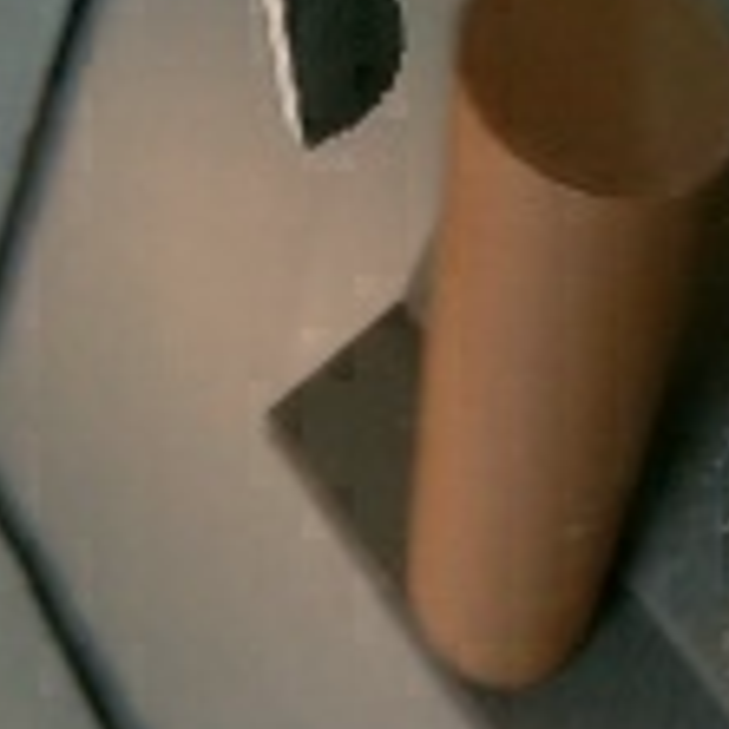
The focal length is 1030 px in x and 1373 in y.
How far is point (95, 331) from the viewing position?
13.34 inches

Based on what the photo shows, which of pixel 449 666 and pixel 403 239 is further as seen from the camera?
pixel 403 239

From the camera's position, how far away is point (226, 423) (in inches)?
11.86

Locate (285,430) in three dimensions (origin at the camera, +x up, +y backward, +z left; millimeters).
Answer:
(-11, -236, 17)

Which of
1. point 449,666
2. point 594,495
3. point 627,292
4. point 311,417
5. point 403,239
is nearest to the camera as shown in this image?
point 627,292

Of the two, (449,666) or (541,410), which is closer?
(541,410)

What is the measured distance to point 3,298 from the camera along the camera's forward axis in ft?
1.21

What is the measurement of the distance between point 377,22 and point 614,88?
1.82 inches

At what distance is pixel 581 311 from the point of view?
136 mm

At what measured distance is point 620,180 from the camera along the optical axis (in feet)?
0.41

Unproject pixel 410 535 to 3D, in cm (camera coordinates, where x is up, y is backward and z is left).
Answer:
(-2.8, -22.1, -1.0)

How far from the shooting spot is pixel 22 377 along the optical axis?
364 millimetres

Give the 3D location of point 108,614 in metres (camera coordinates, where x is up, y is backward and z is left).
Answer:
(-0.061, -0.337, 0.081)

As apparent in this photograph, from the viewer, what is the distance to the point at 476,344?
5.88 inches

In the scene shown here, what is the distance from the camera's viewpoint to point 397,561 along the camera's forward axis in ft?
0.72

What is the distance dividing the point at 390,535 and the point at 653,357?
8.8 cm

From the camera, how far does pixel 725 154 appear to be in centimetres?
12.9

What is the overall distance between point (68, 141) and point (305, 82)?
19.9 centimetres

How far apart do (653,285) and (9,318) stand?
0.926 ft

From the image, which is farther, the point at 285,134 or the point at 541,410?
the point at 285,134

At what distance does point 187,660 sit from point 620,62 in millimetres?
220

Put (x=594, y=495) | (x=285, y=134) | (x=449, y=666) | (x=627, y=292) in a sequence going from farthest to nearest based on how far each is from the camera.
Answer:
(x=285, y=134) > (x=449, y=666) > (x=594, y=495) > (x=627, y=292)

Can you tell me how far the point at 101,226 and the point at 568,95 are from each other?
230 millimetres
